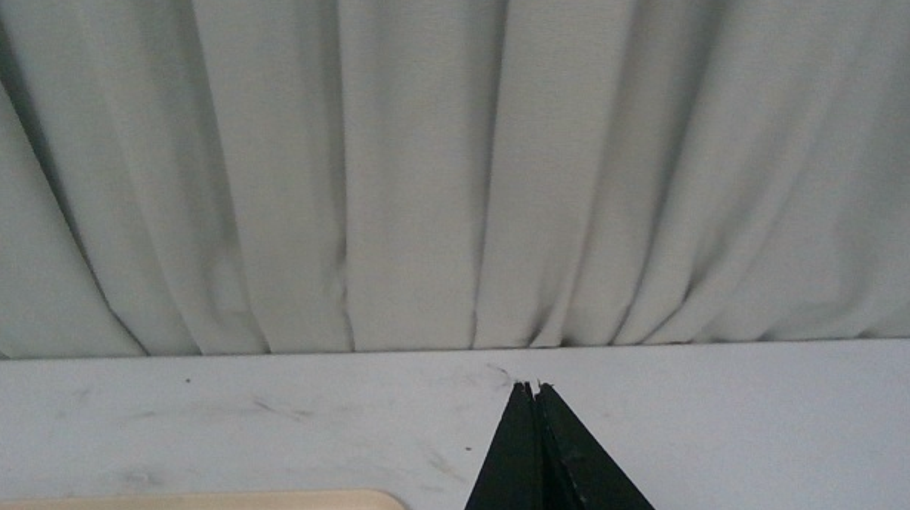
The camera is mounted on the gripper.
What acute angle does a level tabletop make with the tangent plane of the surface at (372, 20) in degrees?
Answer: 87 deg
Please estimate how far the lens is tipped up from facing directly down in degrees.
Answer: 59 deg
